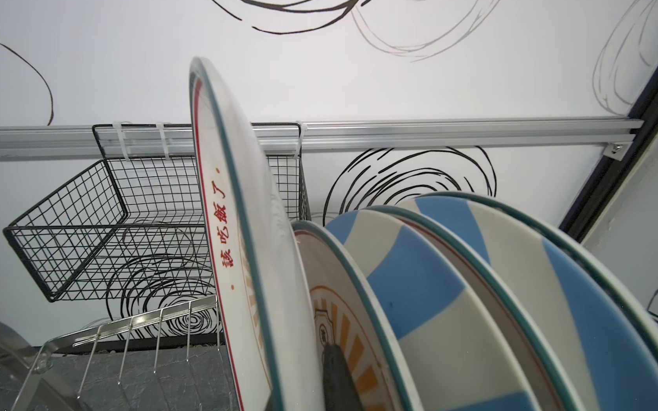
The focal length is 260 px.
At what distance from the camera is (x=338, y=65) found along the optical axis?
0.349 m

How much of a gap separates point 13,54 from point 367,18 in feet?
1.413

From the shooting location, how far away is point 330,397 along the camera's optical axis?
68mm

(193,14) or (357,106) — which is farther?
(357,106)

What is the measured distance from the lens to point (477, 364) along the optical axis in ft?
0.291

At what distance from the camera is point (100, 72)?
1.026ft

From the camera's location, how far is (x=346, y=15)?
1.060 feet

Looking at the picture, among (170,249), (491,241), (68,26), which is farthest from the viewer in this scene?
(170,249)

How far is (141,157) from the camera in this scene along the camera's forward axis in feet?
1.098

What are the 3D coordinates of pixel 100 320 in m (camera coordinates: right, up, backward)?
(-0.492, -0.231, -0.524)

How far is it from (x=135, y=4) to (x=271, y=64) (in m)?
0.159

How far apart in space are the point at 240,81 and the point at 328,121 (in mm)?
130

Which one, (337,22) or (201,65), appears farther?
(337,22)

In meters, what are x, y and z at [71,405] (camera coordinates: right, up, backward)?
(-0.219, -0.159, -0.203)

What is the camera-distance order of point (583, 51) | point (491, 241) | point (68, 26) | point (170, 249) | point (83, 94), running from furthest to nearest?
1. point (170, 249)
2. point (583, 51)
3. point (83, 94)
4. point (68, 26)
5. point (491, 241)

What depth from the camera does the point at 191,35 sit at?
308mm

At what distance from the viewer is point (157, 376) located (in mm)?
467

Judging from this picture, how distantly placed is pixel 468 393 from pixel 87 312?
2.328ft

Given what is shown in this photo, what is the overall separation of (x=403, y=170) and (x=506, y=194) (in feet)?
0.679

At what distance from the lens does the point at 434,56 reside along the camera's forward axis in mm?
361

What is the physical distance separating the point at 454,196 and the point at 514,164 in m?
0.397

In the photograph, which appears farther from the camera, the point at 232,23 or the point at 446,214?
the point at 232,23

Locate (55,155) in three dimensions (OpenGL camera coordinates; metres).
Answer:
(-0.364, 0.063, -0.323)
